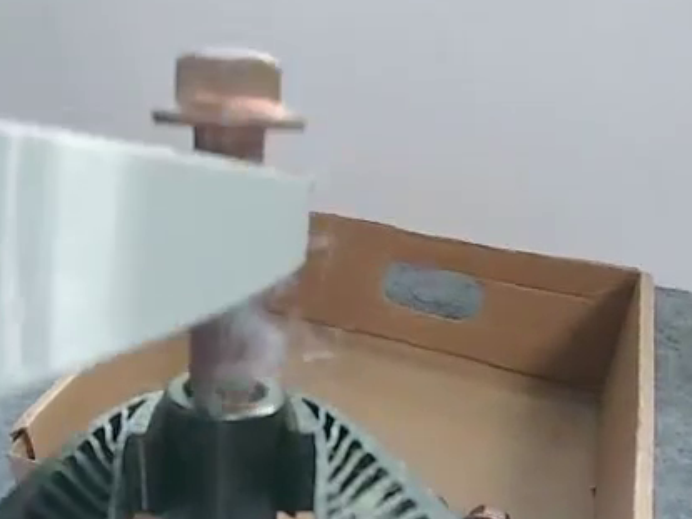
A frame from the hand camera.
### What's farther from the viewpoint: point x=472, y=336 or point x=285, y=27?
point x=285, y=27

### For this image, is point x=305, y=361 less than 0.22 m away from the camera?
Nope

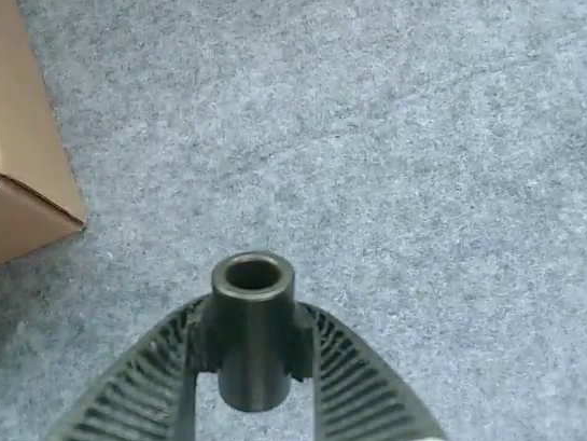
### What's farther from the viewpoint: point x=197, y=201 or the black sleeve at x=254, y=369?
point x=197, y=201

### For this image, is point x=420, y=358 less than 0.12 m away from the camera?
Nope

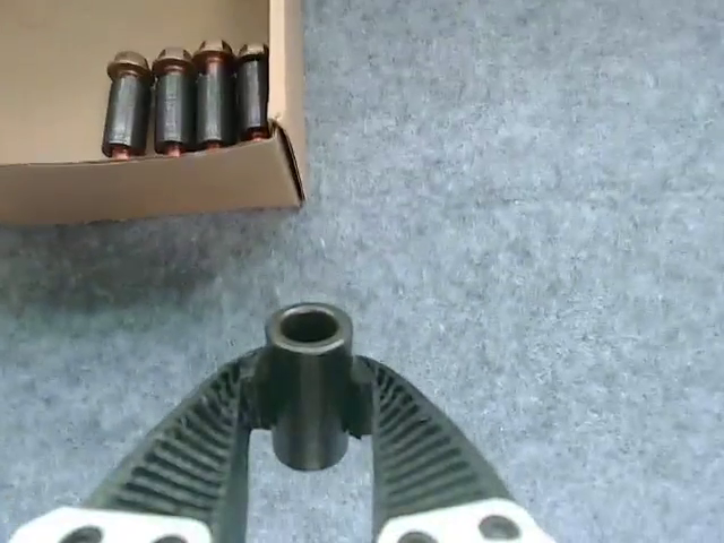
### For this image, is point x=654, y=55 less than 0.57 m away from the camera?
Yep

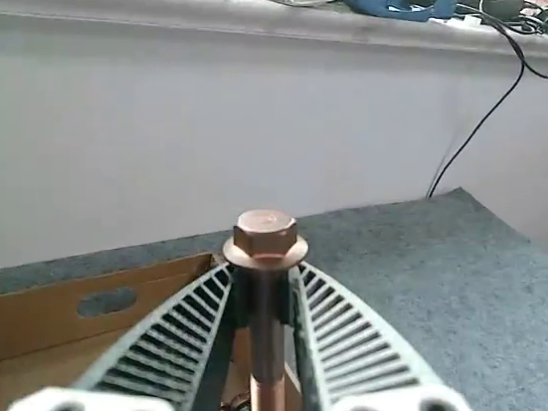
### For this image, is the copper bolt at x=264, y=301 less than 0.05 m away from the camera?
Nope

